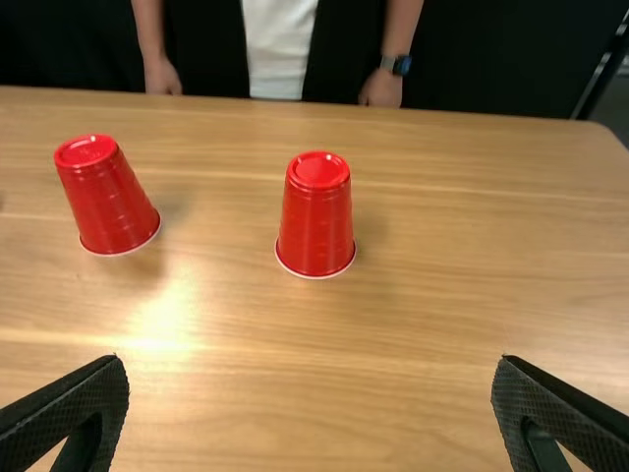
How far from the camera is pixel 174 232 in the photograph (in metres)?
0.473

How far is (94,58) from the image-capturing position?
0.751 meters

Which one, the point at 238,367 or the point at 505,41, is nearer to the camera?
the point at 238,367

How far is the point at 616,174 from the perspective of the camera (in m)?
0.581

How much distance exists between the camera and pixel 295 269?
429 millimetres

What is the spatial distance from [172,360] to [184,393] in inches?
1.42

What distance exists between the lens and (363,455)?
30.1cm

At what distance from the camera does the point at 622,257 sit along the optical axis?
45.8 cm

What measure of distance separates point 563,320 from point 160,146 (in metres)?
0.595

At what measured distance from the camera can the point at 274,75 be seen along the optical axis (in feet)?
2.413

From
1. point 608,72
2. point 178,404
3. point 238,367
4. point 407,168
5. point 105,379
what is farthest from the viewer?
point 608,72

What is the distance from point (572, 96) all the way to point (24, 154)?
1.268 meters

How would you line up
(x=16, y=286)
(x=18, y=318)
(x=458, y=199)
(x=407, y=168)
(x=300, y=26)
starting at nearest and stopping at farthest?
1. (x=18, y=318)
2. (x=16, y=286)
3. (x=458, y=199)
4. (x=407, y=168)
5. (x=300, y=26)

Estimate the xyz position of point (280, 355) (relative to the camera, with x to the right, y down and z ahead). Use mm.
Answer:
(-26, 112, 361)

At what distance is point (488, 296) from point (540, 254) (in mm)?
106

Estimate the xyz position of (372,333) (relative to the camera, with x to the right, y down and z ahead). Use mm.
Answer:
(64, 96, 379)

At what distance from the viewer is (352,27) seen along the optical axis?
0.702 metres

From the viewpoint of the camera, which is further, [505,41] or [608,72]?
[608,72]

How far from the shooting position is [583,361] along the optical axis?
362 mm

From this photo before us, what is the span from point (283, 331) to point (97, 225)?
0.239 metres

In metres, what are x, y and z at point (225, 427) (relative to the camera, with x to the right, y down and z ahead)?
(-0.069, 0.157, 0.314)

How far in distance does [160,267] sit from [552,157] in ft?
2.002

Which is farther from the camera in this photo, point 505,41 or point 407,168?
point 505,41
